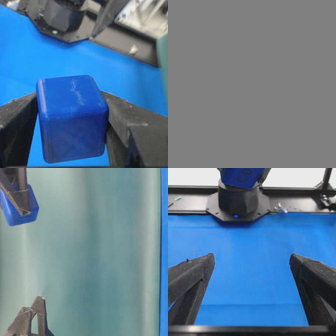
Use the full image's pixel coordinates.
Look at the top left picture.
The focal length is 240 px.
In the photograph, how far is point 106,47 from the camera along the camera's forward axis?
0.736m

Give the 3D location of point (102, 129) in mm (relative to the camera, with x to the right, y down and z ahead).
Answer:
(10, 24, 127)

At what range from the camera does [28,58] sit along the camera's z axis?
588 mm

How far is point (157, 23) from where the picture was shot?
2168 millimetres

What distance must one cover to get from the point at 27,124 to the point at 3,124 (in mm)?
40

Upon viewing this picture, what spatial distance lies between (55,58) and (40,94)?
0.500m

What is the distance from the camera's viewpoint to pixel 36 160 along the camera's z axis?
44.8 centimetres

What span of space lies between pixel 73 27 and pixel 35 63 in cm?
17.1

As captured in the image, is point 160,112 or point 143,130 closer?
point 143,130

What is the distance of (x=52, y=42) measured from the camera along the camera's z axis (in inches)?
25.85

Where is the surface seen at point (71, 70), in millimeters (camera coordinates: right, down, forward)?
(-32, -35, 626)

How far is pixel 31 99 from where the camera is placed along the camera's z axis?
13.6 centimetres

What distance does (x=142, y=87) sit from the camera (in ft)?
2.275

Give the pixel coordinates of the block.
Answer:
(71,118)

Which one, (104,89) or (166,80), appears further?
(166,80)

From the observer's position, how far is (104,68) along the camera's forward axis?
2.219 ft

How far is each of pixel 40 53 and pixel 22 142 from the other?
510mm

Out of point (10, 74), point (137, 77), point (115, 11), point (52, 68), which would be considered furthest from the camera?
point (137, 77)
